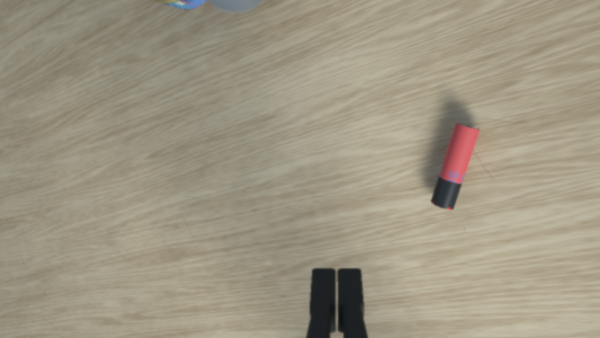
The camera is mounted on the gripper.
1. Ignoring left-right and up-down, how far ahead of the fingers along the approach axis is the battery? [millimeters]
155 mm
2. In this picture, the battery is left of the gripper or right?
Right
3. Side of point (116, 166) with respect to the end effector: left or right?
Left
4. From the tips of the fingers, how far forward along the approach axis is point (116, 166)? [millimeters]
304 mm
